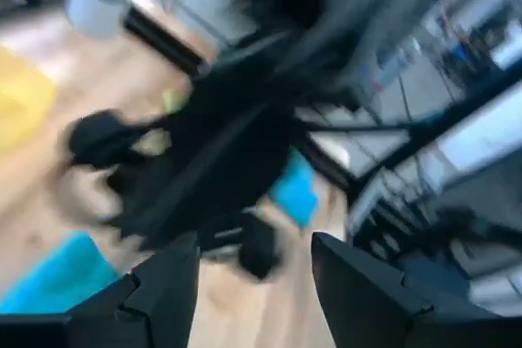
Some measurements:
Looking down the gripper's axis, the fingertips are behind the teal microfiber towel at [71, 276] by 20.8 centimetres.
Pointing the fingers straight at the teal microfiber towel at [71, 276] calls for a shift of 17.6 centimetres left and 15.7 centimetres down.
